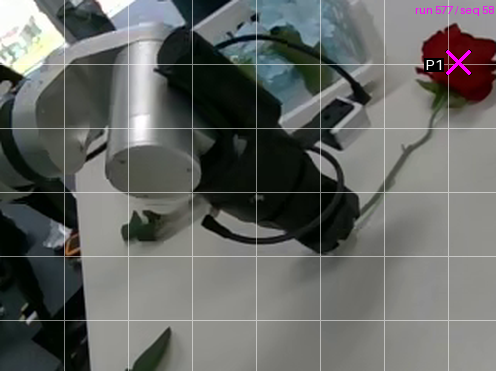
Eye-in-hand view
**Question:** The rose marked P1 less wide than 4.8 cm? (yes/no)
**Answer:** no

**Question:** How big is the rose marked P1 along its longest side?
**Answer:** 9.3 cm

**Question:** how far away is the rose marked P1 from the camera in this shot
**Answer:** 67.0 cm

